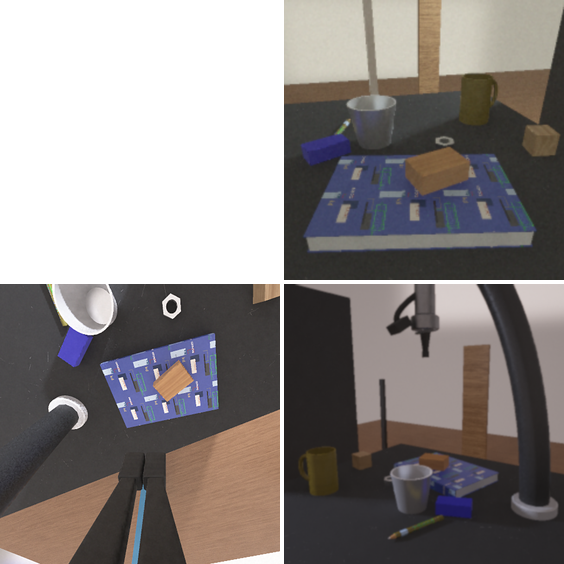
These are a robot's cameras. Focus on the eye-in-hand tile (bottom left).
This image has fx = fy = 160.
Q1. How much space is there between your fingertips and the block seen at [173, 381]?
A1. 26.8 centimeters

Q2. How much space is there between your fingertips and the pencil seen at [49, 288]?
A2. 37.9 centimeters

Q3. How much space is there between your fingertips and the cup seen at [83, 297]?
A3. 35.0 centimeters

